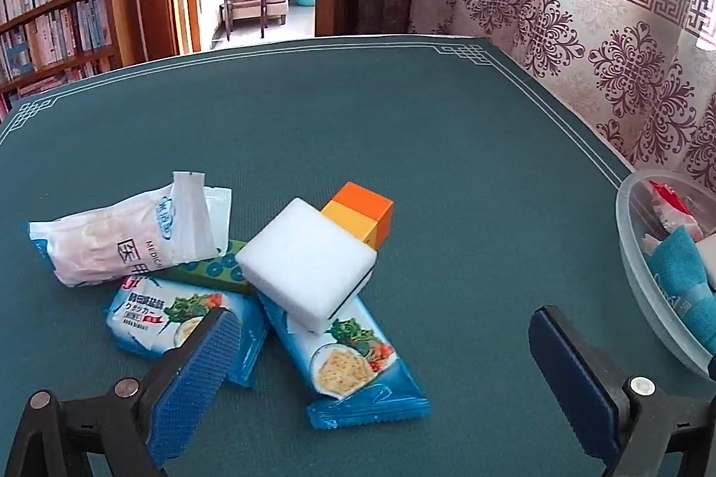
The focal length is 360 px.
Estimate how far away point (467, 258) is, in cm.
23.0
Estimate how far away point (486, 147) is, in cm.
32.1
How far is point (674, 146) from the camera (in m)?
0.284
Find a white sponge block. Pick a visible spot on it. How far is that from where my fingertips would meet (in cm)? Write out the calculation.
Where the fingertips would meet: pixel (386, 300), depth ≈ 13.1 cm
White sponge block: pixel (306, 263), depth ≈ 15.5 cm
Forward = object depth - fingertip depth = 15.5 - 13.1 = 2.4 cm
Right of the fingertips ≈ -3.5 cm
Down from the fingertips ≈ -0.9 cm
Distance = √(forward² + right² + down²) = √(2.4² + (-3.5)² + (-0.9)²) = 4.3 cm
